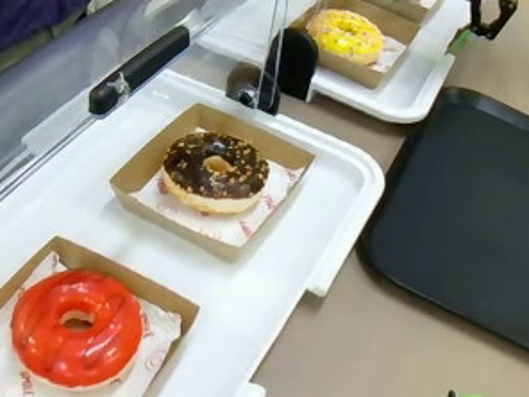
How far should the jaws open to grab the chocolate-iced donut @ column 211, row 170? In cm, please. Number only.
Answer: 9.0
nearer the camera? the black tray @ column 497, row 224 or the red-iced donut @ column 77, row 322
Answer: red-iced donut
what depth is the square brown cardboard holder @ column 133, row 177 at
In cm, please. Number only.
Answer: 55.9
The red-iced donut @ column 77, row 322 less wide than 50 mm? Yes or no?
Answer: No
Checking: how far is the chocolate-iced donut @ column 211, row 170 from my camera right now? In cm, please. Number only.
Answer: 55.9
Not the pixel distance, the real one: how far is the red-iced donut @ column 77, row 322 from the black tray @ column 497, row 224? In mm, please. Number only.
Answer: 411
